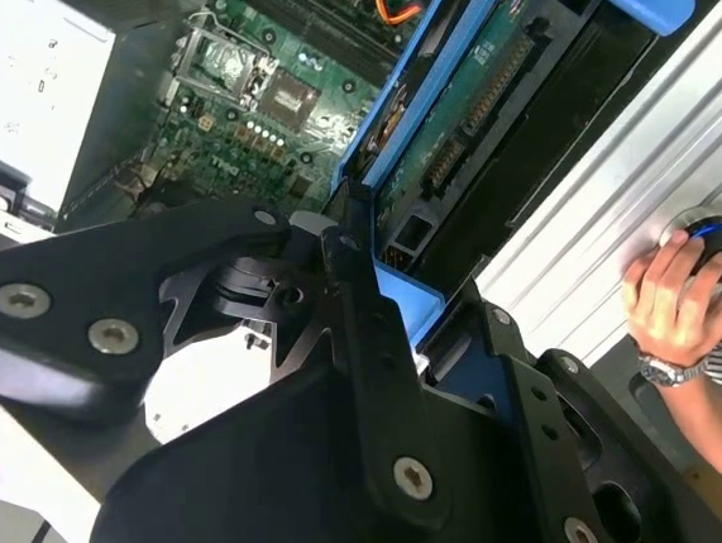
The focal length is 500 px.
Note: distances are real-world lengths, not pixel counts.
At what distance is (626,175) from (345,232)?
441mm

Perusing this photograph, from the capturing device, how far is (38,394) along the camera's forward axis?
0.065 metres

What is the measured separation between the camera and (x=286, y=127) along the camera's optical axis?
441mm

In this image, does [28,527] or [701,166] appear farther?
[28,527]

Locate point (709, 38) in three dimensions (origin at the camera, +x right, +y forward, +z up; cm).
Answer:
(29.1, 40.5, 19.4)

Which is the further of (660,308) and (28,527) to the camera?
(28,527)

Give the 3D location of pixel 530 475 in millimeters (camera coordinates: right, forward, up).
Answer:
(26, 78, -32)

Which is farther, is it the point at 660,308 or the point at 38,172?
the point at 660,308

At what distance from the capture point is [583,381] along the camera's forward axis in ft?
0.384

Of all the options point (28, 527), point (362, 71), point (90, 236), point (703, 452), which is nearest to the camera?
point (90, 236)

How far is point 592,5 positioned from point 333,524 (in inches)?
4.40

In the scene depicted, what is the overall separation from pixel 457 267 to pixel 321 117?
333 mm

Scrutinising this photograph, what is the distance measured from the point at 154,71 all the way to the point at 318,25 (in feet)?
0.425

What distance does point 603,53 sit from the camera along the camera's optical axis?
108 mm

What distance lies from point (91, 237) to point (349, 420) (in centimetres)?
5.3

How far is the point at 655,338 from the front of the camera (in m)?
0.507

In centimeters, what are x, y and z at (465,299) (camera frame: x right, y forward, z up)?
(2.8, 13.6, -0.7)

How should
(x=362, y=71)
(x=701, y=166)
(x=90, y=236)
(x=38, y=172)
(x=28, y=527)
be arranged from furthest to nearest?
1. (x=28, y=527)
2. (x=701, y=166)
3. (x=362, y=71)
4. (x=38, y=172)
5. (x=90, y=236)

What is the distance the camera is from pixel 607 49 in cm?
10.8

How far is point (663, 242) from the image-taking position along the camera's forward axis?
0.500 meters

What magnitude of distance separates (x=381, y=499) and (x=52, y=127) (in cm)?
32.9

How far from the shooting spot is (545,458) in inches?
3.21

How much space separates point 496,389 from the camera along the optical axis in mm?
102
